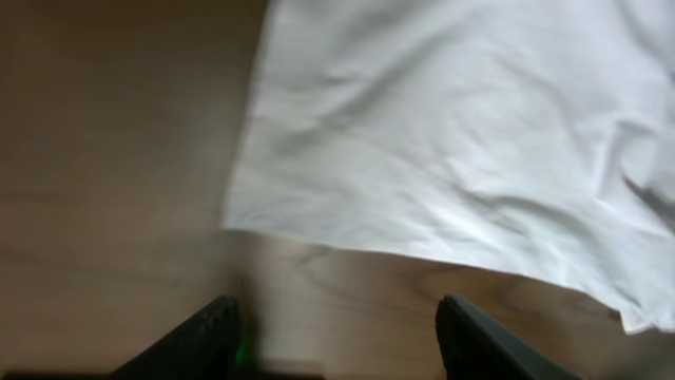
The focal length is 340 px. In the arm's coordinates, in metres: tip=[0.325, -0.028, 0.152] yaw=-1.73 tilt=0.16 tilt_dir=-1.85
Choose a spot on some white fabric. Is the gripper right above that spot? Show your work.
White fabric: at (458, 117)
Spot straight below the gripper: (301, 132)
Offset right in the image ≈ 0.113 m
Offset up in the image ≈ 0.008 m
Image right, in the arm's axes = (cos(yaw), sin(yaw)) = (cos(-1.73), sin(-1.73)) = (-0.159, -0.987)
Image up, in the arm's axes = (-sin(yaw), cos(yaw)) = (0.987, -0.159)
Move = offset right × image right + offset up × image up = 0.113 × (-0.159, -0.987) + 0.008 × (0.987, -0.159) = (-0.010, -0.113) m
Goal = tip + move = (0.325, -0.028) + (-0.010, -0.113) = (0.315, -0.141) m
Distance to move = √((-0.010)² + (-0.113)²) = 0.113 m
Lined up (within 0.02 m)? 0.113 ≥ 0.02, so no
